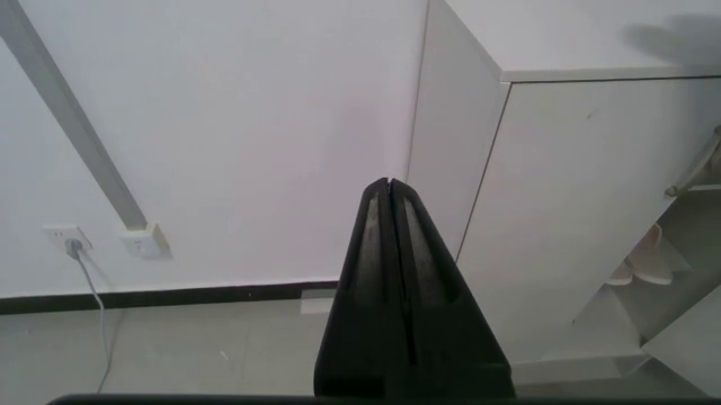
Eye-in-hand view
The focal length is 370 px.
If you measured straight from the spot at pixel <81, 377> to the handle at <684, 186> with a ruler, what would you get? Just about 122.9 centimeters.
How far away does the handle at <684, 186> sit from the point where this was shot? Roughly 42.1 centimeters from the viewpoint.
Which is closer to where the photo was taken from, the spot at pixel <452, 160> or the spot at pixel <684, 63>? The nearer one is the spot at pixel <684, 63>.
